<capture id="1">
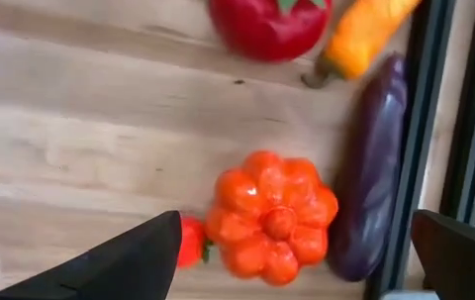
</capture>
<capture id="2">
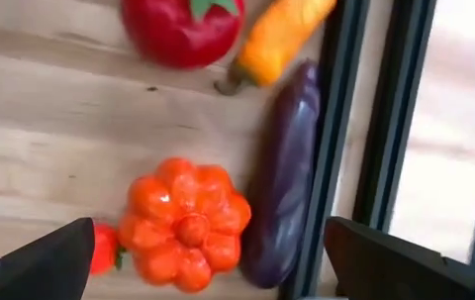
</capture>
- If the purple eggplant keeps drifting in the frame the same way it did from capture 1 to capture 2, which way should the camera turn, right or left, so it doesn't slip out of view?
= left
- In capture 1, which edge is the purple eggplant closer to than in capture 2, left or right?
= right
